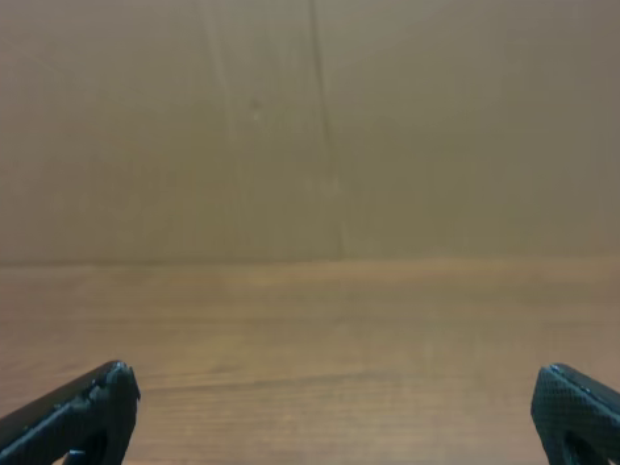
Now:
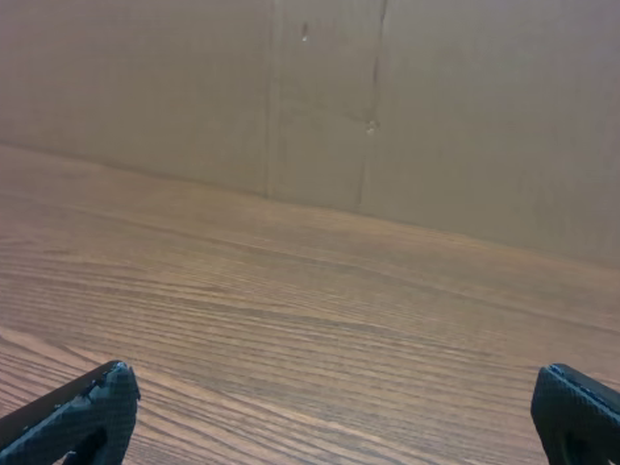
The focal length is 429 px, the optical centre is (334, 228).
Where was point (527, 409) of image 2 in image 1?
[527, 415]
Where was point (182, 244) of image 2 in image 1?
[184, 330]
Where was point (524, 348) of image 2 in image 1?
[517, 360]
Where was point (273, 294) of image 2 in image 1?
[276, 361]
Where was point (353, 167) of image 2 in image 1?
[328, 218]
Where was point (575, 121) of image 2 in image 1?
[518, 133]
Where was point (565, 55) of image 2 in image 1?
[492, 78]
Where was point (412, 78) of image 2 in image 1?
[361, 127]
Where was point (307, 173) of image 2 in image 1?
[287, 232]
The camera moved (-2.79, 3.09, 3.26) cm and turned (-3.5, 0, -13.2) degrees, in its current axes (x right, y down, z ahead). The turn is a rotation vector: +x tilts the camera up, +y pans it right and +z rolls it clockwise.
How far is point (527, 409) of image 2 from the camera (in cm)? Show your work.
Same point in image 1: (527, 415)
Lens distortion: small
Corrected for the turn = (527, 415) rotated by (3.5, 0, 13.2) degrees = (478, 422)
Parallax in x = 478 - 527 = -49 px
Pixels from centre = 478 - 334 = 144 px
Depth = (focal length * move right - pixels from centre * move ahead) / parallax = (429 * (-2.79) - 144 * 3.26) / (-49) = (-1196.91 - 469.44) / (-49) = -1666.35 / (-49) = 34.0 cm
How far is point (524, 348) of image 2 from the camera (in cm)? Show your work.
Same point in image 1: (517, 360)
Lens distortion: small
Corrected for the turn = (517, 360) rotated by (3.5, 0, 13.2) degrees = (482, 369)
Parallax in x = 482 - 524 = -42 px
Pixels from centre = 482 - 334 = 148 px
Depth = (focal length * move right - pixels from centre * move ahead) / parallax = (429 * (-2.79) - 148 * 3.26) / (-42) = (-1196.91 - 482.48) / (-42) = -1679.39 / (-42) = 40.0 cm
